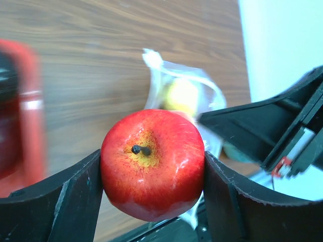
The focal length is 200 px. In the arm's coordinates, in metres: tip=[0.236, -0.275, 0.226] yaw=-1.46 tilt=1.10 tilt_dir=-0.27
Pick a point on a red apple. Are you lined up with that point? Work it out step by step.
Red apple: at (151, 151)
Going straight down, the gripper lands at: (153, 155)
Gap right in the image ≈ -0.020 m
Gap up in the image ≈ 0.003 m
Image right, in the arm's axes = (cos(yaw), sin(yaw)) = (cos(-1.46), sin(-1.46)) = (0.111, -0.994)
Image up, in the arm's axes = (-sin(yaw), cos(yaw)) = (0.994, 0.111)
Move = gap right × image right + gap up × image up = -0.020 × (0.111, -0.994) + 0.003 × (0.994, 0.111) = (0.001, 0.020) m
Goal = tip + move = (0.236, -0.275) + (0.001, 0.020) = (0.237, -0.255) m
Length of the move = √(0.001² + 0.020²) = 0.02002 m
Lined up (within 0.02 m)? 0.02002 ≥ 0.02, so no
